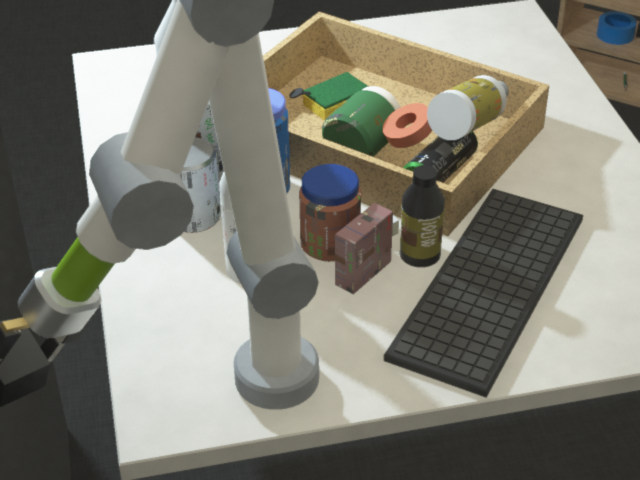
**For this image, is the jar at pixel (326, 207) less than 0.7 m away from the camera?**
Nope

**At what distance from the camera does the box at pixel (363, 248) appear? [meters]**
Approximately 1.46 m

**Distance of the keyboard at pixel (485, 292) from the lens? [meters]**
Approximately 1.47 m

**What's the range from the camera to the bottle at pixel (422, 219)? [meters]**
Approximately 1.48 m

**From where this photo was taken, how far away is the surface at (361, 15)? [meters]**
Approximately 3.84 m

